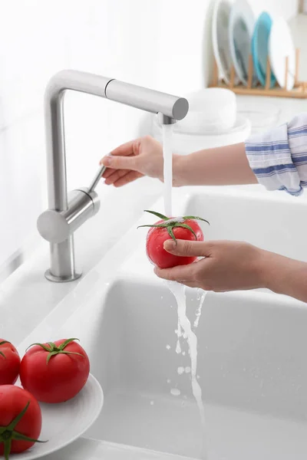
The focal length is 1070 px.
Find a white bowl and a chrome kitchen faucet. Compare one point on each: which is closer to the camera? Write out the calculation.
White bowl: at (205, 139), depth ≈ 201.5 cm
Chrome kitchen faucet: at (56, 159), depth ≈ 149.7 cm
Comparison: 149.7 < 201.5
Closer: chrome kitchen faucet
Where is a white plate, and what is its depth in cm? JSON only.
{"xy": [66, 421], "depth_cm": 122.7}
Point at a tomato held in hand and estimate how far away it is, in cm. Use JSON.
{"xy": [174, 233], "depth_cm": 132.9}
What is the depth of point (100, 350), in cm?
154.0
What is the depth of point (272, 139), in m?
1.568
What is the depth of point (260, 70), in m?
2.519
